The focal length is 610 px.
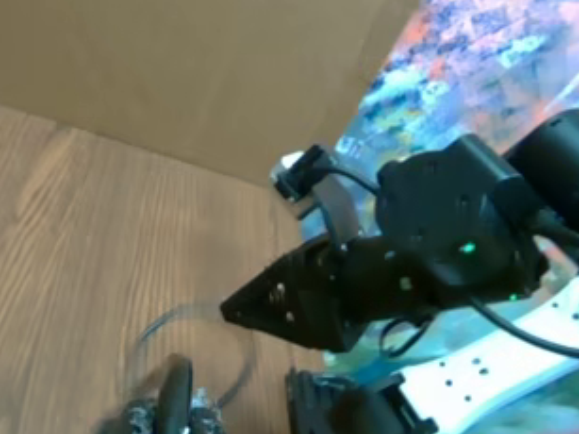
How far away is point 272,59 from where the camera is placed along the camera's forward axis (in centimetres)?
93.5

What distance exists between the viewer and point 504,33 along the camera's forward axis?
988 mm

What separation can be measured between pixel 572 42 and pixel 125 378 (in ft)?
2.70

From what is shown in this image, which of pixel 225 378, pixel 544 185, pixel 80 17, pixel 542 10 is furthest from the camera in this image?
pixel 542 10

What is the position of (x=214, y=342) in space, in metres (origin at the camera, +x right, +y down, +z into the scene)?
(-0.093, 0.152, 0.741)

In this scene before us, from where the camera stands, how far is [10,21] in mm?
846

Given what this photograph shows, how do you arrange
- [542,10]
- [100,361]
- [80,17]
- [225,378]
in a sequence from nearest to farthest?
[100,361] < [225,378] < [80,17] < [542,10]

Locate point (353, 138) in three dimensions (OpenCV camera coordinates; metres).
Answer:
(0.104, -0.134, 1.084)

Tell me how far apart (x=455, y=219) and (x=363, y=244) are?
3.80 inches

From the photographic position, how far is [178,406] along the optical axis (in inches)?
3.38

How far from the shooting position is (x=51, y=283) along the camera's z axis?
69.3cm

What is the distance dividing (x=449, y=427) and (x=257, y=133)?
593 mm

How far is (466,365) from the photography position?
0.56 meters

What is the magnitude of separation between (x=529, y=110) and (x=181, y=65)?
0.57 m

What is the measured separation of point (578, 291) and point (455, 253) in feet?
0.95

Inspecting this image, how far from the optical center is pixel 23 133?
35.10 inches

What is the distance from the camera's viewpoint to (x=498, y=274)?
362mm

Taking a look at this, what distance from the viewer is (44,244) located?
2.414 feet

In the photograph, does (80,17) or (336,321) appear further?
(80,17)

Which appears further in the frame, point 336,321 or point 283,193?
point 283,193

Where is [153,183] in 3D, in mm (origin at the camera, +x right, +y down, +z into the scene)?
(-212, -51, 936)

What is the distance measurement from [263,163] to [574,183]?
2.304ft

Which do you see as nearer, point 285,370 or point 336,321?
point 336,321
